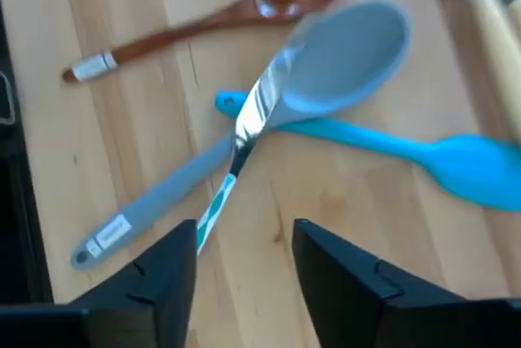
Tell the distance of the fingers tips to the thin utensil seen at 481,168. I need it in cm.
16.9
